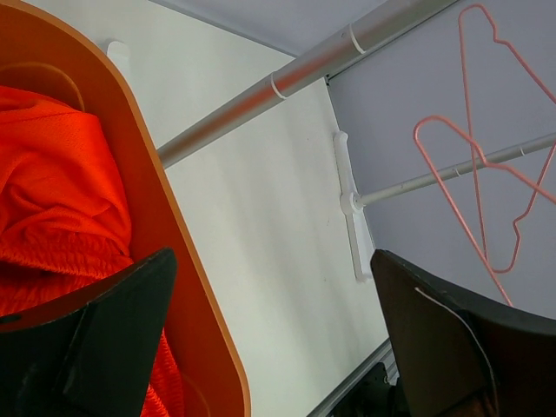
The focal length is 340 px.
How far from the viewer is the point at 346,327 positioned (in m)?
0.69

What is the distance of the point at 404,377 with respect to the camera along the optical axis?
11.3cm

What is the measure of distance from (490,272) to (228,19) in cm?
77.4

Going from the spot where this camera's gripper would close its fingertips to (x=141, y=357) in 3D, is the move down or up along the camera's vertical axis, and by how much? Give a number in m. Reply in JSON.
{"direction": "down", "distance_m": 0.029}

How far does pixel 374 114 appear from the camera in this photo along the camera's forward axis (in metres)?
0.91

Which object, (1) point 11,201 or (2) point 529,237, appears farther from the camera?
(2) point 529,237

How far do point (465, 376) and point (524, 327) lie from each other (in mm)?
20

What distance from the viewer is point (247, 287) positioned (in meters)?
0.52

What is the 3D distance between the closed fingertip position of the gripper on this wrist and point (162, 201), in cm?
15.9

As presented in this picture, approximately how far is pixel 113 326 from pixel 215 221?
42.3cm

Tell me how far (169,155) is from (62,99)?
0.10m

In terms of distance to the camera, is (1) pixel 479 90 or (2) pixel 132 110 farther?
(1) pixel 479 90

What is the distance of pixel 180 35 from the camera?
0.56 meters

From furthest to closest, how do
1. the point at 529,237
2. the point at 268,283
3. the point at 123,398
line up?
the point at 529,237 > the point at 268,283 > the point at 123,398

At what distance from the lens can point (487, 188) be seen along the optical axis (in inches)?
29.96

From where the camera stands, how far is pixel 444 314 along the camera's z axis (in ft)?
0.28

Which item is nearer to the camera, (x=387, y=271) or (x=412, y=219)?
(x=387, y=271)

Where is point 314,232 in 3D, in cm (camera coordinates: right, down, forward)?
(7.2, 4.2, 69.1)

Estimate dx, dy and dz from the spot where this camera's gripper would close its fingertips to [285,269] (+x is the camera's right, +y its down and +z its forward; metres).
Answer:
(0.013, 0.083, 0.449)

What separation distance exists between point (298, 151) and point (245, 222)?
24.1 cm

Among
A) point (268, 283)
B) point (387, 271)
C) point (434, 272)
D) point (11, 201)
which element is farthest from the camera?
point (434, 272)

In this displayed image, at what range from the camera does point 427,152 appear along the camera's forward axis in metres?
0.83

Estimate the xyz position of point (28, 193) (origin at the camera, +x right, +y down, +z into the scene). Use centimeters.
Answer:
(-18.0, -1.3, 24.0)

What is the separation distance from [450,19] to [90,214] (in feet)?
2.85

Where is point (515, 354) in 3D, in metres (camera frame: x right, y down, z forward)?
(0.043, 0.026, 0.061)

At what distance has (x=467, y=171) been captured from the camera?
0.63 meters

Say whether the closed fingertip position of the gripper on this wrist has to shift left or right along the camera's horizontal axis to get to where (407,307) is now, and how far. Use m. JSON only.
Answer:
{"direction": "right", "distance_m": 0.044}
